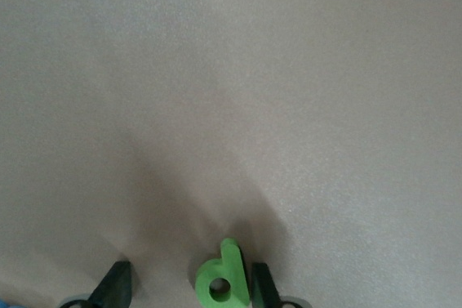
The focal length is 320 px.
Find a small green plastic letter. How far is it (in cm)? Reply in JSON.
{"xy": [226, 268], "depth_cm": 14.3}
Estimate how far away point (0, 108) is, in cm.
14.3
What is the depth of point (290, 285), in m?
0.15
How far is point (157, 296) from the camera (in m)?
0.15
